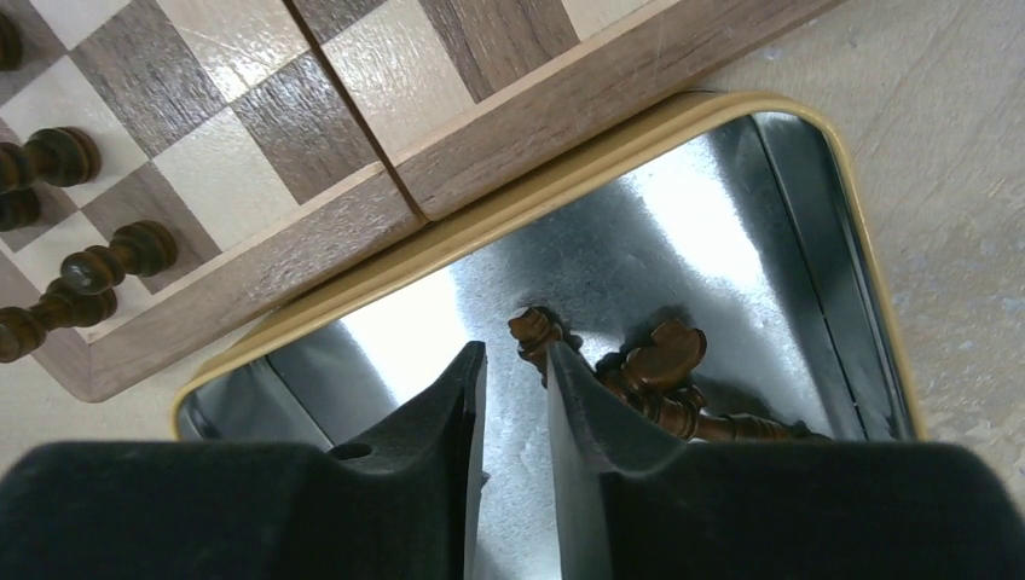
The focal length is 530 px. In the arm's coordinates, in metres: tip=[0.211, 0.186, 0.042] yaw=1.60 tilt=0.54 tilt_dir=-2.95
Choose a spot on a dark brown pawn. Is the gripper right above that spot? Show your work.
Dark brown pawn: pixel (140, 254)
Spot straight below the gripper: (525, 314)
Gap right in the image ≈ -0.104 m
Gap up in the image ≈ 0.028 m
Image right, in the arm's axes = (cos(yaw), sin(yaw)) = (cos(1.60), sin(1.60)) = (-0.029, 1.000)
Image up, in the arm's axes = (-sin(yaw), cos(yaw)) = (-1.000, -0.029)
Move = gap right × image right + gap up × image up = -0.104 × (-0.029, 1.000) + 0.028 × (-1.000, -0.029) = (-0.025, -0.105) m
New position = tip + move = (0.211, 0.186) + (-0.025, -0.105) = (0.186, 0.081) m
Length of the move = √((-0.025)² + (-0.105)²) = 0.108 m
Lined up (within 0.02 m)? 0.108 ≥ 0.02, so no
